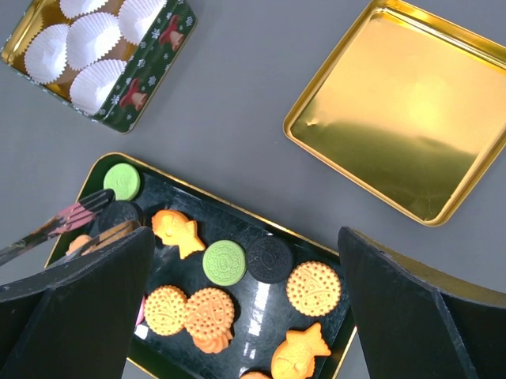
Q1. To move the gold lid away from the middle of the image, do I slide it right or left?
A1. right

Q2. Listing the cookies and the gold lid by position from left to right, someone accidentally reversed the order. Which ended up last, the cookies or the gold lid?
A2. the cookies

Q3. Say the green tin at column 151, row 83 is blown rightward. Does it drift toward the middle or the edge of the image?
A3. the middle

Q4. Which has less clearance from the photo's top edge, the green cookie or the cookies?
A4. the green cookie

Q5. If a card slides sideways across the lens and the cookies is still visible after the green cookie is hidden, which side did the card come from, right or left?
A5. left

